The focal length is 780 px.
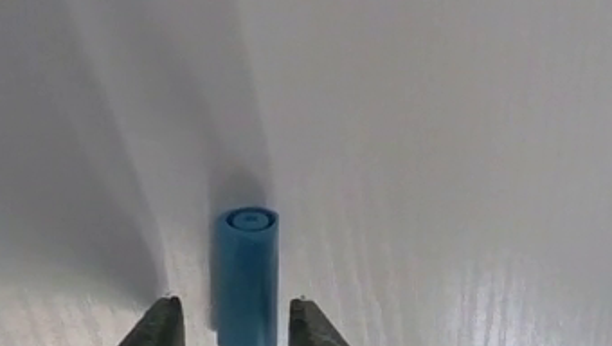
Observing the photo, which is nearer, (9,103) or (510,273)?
(9,103)

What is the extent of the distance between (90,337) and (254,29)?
6.6 centimetres

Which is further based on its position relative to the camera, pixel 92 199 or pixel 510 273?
pixel 510 273

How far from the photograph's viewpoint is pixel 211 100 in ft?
0.444

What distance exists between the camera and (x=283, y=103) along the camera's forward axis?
5.58 inches

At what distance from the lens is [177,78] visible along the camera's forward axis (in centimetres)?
13.1

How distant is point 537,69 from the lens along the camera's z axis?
0.164 metres

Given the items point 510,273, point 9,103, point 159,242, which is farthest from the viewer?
point 510,273

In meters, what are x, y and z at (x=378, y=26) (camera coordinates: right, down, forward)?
(0.013, -0.026, 0.143)

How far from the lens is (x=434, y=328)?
186 millimetres

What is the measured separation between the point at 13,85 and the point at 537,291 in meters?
0.135

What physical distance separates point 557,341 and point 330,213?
0.289 ft

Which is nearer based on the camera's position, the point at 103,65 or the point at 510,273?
the point at 103,65

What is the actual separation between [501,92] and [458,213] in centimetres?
2.8

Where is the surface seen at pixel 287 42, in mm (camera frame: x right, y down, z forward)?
(-4, -23, 137)

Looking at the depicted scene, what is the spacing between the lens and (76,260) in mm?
137

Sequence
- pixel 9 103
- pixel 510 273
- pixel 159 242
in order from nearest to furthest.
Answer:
pixel 9 103, pixel 159 242, pixel 510 273

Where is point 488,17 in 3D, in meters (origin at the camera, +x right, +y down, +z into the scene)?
(0.034, -0.030, 0.153)

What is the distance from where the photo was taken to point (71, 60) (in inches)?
4.80

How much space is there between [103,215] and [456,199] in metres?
0.077

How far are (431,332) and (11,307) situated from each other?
98mm

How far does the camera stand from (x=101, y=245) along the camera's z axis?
138 millimetres

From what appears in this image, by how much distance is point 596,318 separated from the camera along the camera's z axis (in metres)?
0.211
